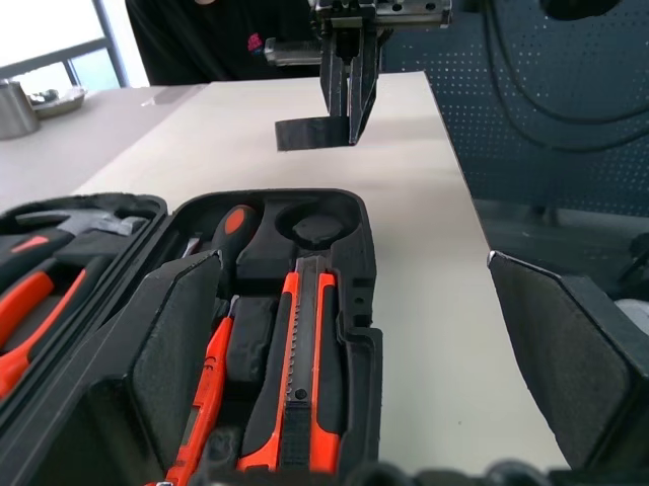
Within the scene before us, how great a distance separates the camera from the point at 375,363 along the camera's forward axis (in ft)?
0.550

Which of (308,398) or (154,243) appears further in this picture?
(154,243)

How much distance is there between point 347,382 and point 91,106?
28.13 inches

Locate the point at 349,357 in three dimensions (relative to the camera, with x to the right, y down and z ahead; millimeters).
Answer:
(12, 50, 177)

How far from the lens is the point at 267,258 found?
0.243 metres

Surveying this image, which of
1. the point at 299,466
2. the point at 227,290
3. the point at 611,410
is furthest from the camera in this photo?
the point at 227,290

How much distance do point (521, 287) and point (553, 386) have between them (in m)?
0.022

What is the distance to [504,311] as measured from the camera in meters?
0.096

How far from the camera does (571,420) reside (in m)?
0.070

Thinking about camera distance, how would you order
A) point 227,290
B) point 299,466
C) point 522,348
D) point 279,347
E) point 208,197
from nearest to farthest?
point 522,348 < point 299,466 < point 279,347 < point 227,290 < point 208,197

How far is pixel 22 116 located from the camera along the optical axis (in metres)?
0.575

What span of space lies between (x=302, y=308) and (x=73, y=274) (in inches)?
6.15

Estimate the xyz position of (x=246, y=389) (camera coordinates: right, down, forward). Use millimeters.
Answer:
(-33, 65, 180)

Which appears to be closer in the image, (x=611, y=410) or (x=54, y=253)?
(x=611, y=410)

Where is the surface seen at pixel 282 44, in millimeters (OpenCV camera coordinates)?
(-28, -146, 291)

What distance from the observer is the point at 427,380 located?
190 millimetres

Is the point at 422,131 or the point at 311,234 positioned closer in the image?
the point at 311,234

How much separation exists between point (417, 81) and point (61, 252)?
551 mm

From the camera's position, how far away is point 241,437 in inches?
6.26

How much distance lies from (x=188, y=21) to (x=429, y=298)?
0.890 m

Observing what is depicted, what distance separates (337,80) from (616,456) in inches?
10.03

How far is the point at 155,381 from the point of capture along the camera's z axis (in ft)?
0.213

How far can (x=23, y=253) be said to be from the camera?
25.6 centimetres
